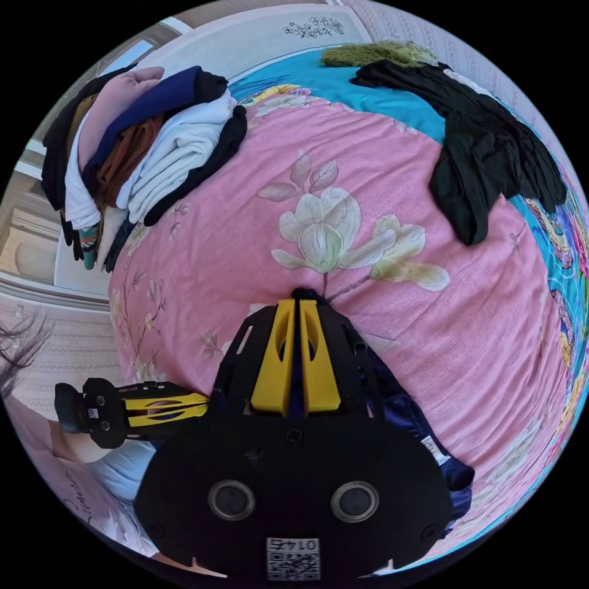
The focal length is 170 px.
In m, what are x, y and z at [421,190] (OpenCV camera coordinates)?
(0.133, -0.115, 0.129)

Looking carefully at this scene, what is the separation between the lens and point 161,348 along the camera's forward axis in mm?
226

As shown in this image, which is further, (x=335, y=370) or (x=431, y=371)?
(x=431, y=371)

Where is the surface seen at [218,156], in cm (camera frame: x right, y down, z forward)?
(-12.8, -24.0, 20.9)

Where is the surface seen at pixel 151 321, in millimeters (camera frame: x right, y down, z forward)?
(-255, 37, 241)

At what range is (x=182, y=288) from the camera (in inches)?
8.67

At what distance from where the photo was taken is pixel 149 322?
243 mm

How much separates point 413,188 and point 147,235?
1.691 ft

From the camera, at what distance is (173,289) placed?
0.227m

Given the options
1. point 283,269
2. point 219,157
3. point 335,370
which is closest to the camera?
point 335,370

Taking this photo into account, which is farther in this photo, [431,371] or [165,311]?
[165,311]

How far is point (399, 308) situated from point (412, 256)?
0.048 m

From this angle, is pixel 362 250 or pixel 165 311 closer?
pixel 362 250

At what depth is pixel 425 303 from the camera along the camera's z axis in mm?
119

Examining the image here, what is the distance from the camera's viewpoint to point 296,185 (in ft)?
0.572

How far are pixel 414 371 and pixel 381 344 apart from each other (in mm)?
39

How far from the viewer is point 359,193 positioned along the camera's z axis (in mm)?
149

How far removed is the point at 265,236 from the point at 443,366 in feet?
0.707

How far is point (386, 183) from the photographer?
0.142 metres

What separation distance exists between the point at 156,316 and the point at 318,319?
289mm

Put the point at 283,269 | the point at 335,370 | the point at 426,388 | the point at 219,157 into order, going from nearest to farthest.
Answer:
1. the point at 335,370
2. the point at 426,388
3. the point at 283,269
4. the point at 219,157

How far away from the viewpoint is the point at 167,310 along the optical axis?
22.8 centimetres

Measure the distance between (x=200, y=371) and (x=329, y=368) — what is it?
0.201 meters
